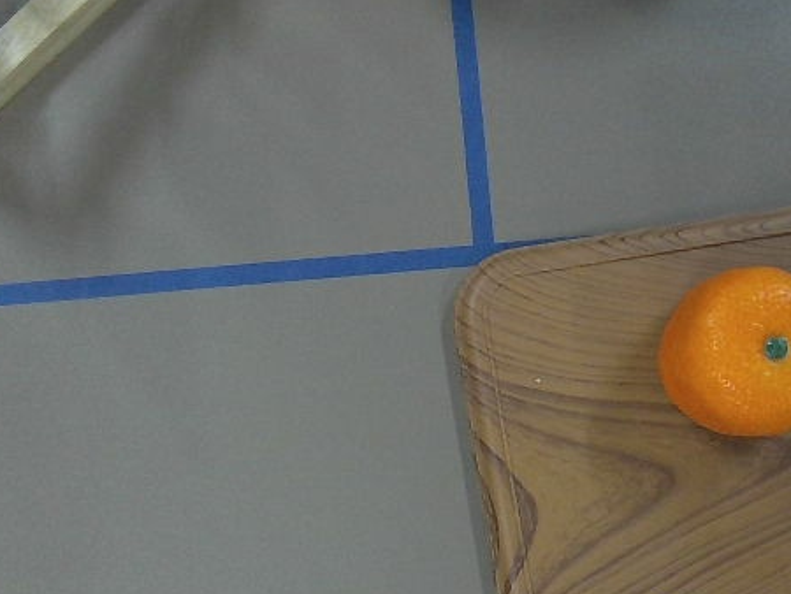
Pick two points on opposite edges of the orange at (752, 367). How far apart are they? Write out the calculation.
True span ≈ 6.9 cm
Edge pixels: (752, 268), (752, 436)
Apparent span = 436 - 268 = 168 px
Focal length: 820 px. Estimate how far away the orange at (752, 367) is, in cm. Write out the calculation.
Distance = focal length · true span / apparent span = 820 · 6.9 / 168 = 33.7 cm
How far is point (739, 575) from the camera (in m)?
0.367
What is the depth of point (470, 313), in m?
0.371
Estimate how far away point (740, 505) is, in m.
0.369
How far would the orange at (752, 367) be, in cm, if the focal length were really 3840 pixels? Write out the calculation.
Distance = focal length · true span / apparent span = 3840 · 6.9 / 168 = 157.7 cm
